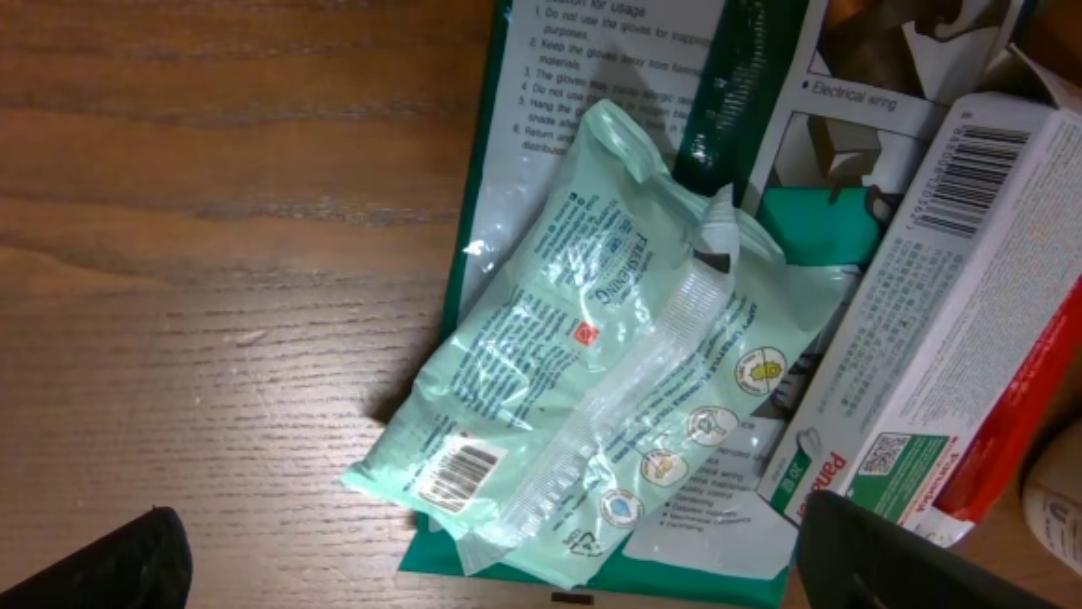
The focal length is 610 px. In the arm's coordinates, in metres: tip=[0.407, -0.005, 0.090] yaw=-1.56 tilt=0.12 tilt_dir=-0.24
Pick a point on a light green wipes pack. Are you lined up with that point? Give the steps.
Light green wipes pack: pixel (641, 324)
Where the gripper would land: (474, 379)
Offset right in the picture ≈ 0.040 m
Offset up in the picture ≈ 0.019 m
Picture right, in the arm's axes = (cos(yaw), sin(yaw)) = (cos(-1.56), sin(-1.56)) = (0.011, -1.000)
Picture up, in the arm's axes = (-sin(yaw), cos(yaw)) = (1.000, 0.011)
Move = offset right × picture right + offset up × picture up = 0.040 × (0.011, -1.000) + 0.019 × (1.000, 0.011) = (0.019, -0.040) m
New position = tip + move = (0.407, -0.005) + (0.019, -0.040) = (0.426, -0.045) m
Length of the move = √(0.019² + (-0.040)²) = 0.044 m
Lined up (within 0.02 m)? 0.044 ≥ 0.02, so no
